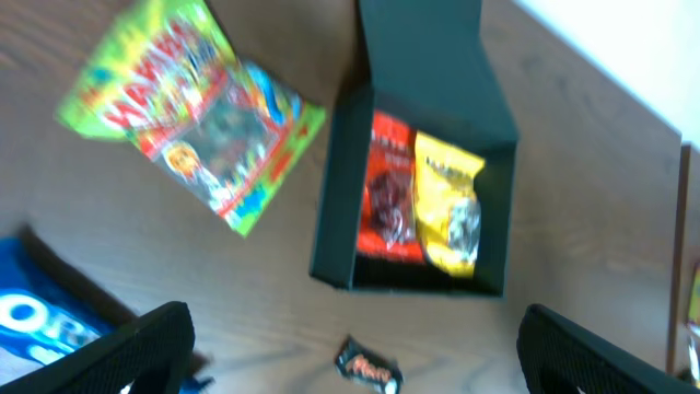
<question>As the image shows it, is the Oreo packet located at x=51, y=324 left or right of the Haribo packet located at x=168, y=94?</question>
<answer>Left.</answer>
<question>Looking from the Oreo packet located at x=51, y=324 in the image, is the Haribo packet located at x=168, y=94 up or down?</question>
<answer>Up.</answer>
